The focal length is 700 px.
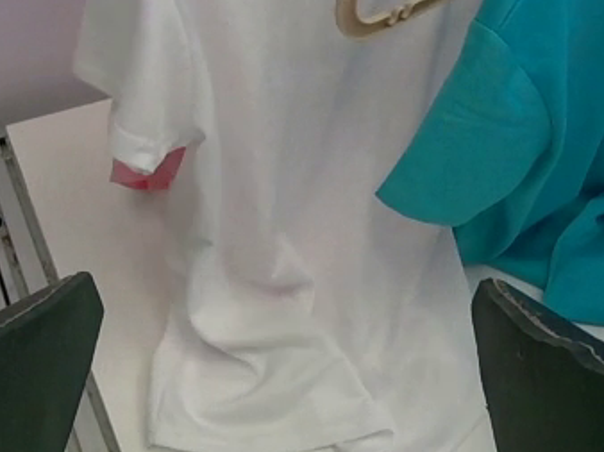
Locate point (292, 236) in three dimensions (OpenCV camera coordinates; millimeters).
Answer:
(-8, 9, 587)

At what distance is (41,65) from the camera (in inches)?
34.51

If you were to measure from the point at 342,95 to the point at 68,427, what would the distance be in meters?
0.421

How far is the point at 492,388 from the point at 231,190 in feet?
1.349

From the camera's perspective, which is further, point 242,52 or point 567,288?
point 567,288

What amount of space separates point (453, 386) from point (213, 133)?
12.28 inches

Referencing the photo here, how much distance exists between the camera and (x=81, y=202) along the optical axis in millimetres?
776

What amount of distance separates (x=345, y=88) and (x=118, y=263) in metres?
0.323

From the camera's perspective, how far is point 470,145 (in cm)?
45.9

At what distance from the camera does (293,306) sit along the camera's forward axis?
0.619 meters

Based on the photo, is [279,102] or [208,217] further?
[208,217]

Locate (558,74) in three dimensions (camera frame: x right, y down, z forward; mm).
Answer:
(165, -98, 445)

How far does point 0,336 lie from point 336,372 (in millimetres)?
534

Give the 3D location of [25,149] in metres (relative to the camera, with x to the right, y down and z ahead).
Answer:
(-0.330, -0.092, 0.839)

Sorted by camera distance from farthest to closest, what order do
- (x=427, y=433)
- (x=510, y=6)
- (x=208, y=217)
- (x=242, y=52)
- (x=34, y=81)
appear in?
(x=34, y=81) > (x=427, y=433) > (x=208, y=217) > (x=242, y=52) > (x=510, y=6)

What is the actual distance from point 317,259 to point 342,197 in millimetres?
63

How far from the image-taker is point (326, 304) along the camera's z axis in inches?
24.82

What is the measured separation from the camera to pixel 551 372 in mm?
106

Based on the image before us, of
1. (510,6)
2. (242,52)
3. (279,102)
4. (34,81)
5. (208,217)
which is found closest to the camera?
(510,6)

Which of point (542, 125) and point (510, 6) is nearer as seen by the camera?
point (510, 6)

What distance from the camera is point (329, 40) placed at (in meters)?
0.489

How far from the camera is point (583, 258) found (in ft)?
2.230

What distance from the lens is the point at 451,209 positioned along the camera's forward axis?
0.494 m
